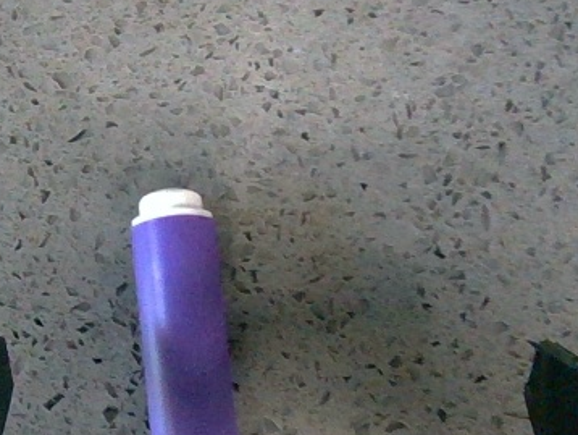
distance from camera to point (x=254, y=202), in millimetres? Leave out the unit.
130

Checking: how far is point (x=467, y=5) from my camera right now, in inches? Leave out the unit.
5.7

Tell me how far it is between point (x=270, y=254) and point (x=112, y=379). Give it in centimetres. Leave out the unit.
3.9

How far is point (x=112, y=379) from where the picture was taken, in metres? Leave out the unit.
0.120

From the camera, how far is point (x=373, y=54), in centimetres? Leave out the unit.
13.9

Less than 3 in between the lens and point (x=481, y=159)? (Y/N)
N.

